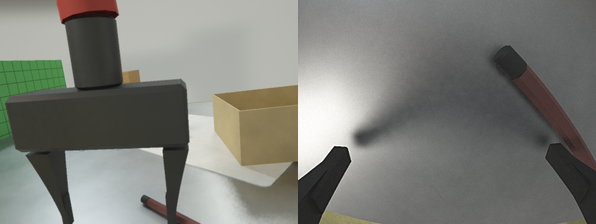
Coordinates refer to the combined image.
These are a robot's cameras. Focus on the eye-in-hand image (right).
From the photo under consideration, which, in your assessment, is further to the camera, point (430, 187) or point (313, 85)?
point (430, 187)

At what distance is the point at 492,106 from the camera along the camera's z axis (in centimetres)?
9.0

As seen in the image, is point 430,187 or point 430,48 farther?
point 430,187

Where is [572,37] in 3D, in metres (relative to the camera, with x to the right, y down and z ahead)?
(0.065, -0.038, 0.077)

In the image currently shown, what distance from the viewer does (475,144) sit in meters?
0.10

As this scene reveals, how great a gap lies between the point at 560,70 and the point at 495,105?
4.0cm

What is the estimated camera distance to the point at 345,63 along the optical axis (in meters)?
0.08

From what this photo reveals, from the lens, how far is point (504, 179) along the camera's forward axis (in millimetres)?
108

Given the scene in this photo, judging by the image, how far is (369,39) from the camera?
75 mm

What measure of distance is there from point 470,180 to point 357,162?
0.07m

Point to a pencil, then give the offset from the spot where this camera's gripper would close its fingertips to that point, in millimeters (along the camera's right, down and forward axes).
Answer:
[543, 102], offset (41, -27, -12)

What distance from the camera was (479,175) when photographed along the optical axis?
10.6cm

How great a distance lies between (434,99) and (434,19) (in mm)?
36

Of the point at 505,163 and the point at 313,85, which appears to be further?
the point at 505,163

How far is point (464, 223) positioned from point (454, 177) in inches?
1.96

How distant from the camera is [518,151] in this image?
100mm

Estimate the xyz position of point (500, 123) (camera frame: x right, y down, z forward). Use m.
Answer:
(0.027, 0.006, 0.093)

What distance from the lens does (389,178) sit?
104mm
